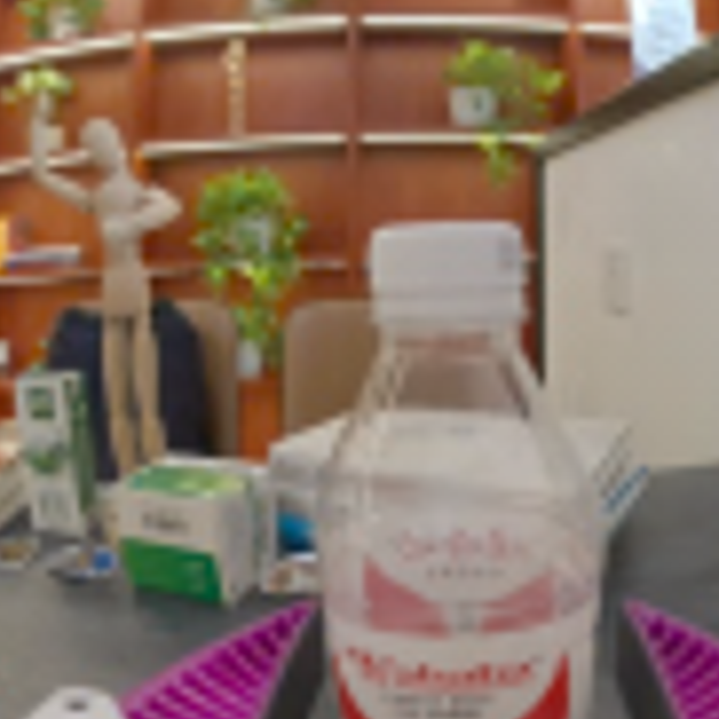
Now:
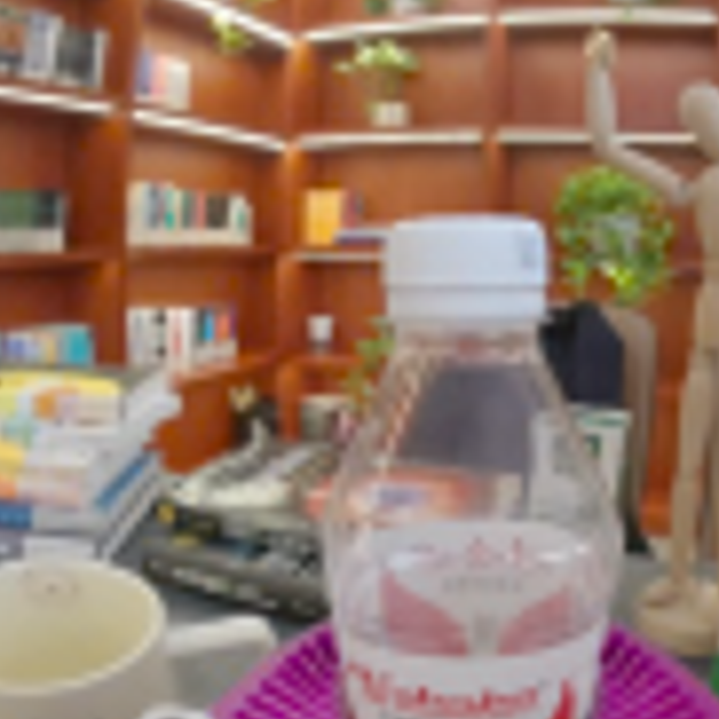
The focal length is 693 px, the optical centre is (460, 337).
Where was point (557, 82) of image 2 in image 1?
[199, 93]
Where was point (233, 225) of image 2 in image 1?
out of view
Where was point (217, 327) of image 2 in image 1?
out of view
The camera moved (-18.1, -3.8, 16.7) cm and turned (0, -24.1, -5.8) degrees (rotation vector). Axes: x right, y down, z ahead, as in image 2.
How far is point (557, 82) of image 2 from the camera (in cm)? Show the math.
In image 1: (199, 93)
Lens distortion: too large to triangulate
Depth: about 230.2 cm
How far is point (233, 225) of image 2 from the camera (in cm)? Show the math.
In image 1: out of view, so can't triangulate
Depth: about 242.9 cm
